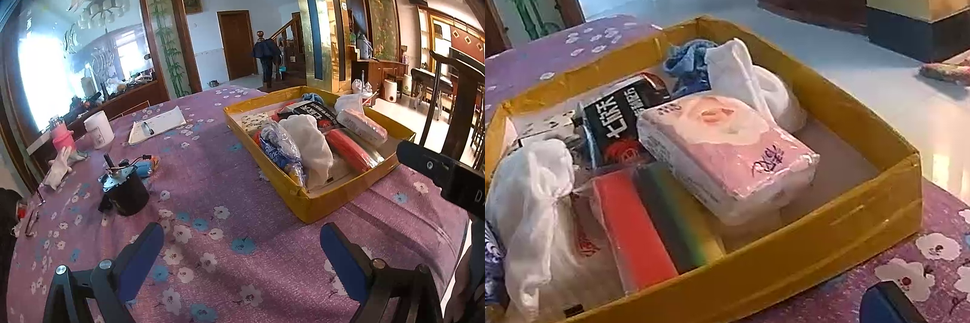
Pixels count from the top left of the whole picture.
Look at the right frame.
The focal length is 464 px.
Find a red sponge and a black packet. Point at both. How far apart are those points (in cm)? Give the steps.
Red sponge: at (632, 232), depth ≈ 20.7 cm
Black packet: at (620, 111), depth ≈ 28.9 cm
Gap in the image plane ≈ 6.2 cm
Depth gap = 28.9 − 20.7 = 8.2 cm
Straight-line distance = √(gap in the image plane² + depth gap²) = √(6.2² + 8.2²) = 10.3 cm
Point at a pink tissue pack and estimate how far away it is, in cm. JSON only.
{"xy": [722, 149], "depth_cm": 21.0}
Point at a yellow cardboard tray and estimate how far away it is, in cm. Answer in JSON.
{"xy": [699, 307], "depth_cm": 17.5}
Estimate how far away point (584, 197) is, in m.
0.237
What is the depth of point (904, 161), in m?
0.170
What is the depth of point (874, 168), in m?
0.218
